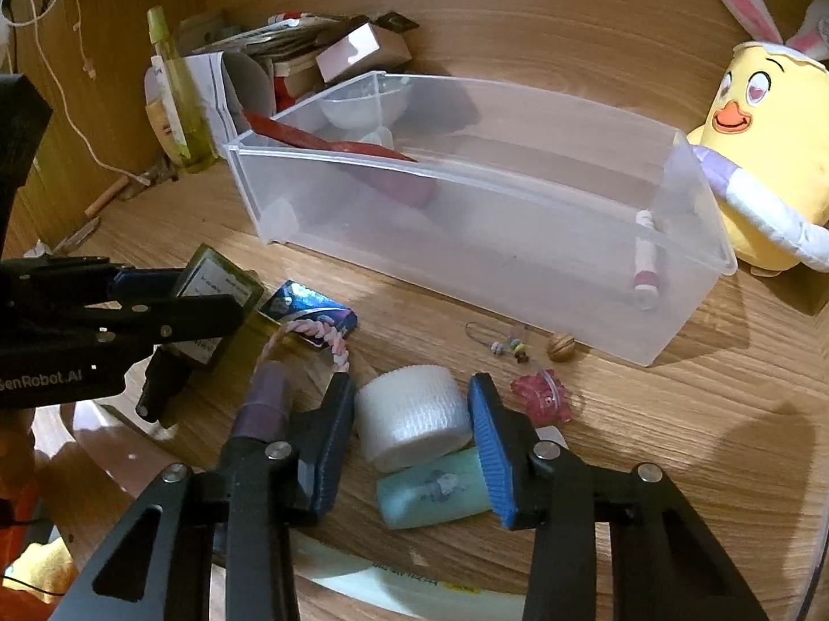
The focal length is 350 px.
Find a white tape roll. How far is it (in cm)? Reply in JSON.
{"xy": [413, 413], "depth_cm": 10.5}
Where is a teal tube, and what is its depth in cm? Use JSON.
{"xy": [438, 491], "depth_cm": 10.9}
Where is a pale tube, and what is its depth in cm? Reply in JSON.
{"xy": [409, 594], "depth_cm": 8.3}
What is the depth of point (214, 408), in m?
0.15
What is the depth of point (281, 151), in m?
0.16
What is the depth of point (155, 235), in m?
0.27
